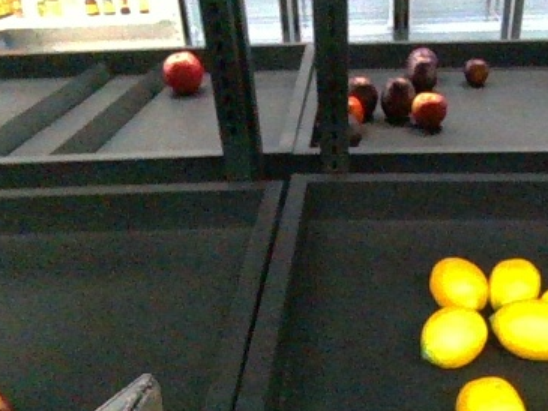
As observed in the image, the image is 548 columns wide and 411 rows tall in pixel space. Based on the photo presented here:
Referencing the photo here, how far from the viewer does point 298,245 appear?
0.823m

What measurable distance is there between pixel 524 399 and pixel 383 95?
0.896m

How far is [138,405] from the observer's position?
0.298 feet

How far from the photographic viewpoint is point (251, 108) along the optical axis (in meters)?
0.962

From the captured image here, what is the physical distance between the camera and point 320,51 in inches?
34.89

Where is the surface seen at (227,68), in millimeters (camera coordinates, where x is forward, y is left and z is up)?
(923, 65, 200)

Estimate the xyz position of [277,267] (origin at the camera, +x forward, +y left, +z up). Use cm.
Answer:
(75.4, -0.5, -7.9)

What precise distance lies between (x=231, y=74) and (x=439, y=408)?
1.882 feet

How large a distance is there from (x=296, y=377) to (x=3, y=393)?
1.056ft

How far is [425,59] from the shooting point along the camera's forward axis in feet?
4.894

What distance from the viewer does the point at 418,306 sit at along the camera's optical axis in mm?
742

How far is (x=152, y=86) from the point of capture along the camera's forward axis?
1646mm

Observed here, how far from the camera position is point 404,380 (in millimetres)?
633

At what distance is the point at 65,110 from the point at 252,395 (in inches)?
46.81

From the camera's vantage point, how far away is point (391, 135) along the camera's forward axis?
1.238 meters

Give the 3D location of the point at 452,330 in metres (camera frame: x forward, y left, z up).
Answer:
(0.630, -0.196, -0.137)

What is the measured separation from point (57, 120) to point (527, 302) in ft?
3.945
